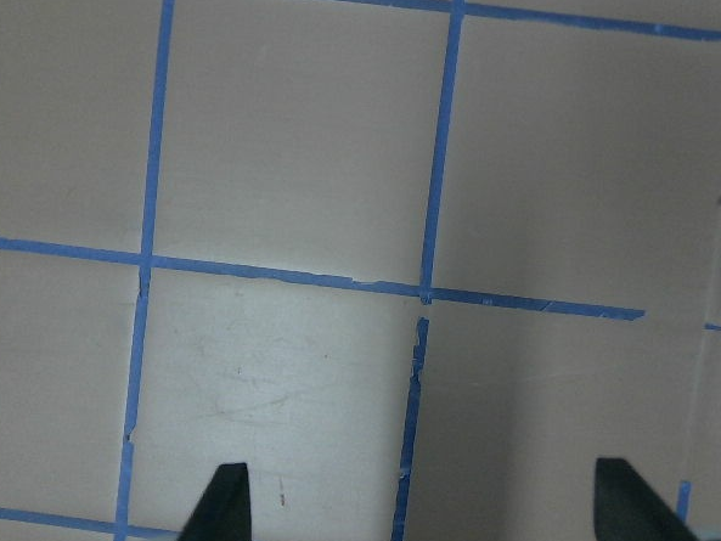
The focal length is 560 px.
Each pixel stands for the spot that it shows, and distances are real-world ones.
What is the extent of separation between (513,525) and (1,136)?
553 mm

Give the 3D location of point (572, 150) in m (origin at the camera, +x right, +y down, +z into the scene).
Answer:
(0.177, -0.101, 0.469)

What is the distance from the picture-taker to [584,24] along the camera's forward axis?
18.26 inches

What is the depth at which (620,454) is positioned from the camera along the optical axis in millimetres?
479

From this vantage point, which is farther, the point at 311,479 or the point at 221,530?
the point at 311,479

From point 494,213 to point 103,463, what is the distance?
0.402 m

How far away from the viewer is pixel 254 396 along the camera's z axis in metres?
0.490

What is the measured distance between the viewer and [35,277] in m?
0.493

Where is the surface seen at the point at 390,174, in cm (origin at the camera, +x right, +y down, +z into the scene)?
(2.6, -8.1, 47.6)

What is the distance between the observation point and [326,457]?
0.489 m

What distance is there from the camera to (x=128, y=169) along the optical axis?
0.485 m

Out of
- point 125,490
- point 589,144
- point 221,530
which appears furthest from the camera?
point 125,490

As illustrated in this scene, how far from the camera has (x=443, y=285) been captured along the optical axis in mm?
478

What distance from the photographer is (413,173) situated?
47.5cm

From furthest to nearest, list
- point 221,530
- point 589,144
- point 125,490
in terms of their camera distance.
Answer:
point 125,490
point 589,144
point 221,530

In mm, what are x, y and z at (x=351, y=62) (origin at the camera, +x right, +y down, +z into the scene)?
(-7, -174, 473)

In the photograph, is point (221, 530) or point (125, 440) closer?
point (221, 530)

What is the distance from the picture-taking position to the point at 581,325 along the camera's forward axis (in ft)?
1.558

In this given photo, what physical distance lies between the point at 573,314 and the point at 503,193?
0.118 m

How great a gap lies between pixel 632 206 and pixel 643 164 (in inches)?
1.40

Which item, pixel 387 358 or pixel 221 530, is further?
pixel 387 358

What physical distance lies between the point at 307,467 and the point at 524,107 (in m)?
0.359

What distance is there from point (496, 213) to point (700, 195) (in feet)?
0.563
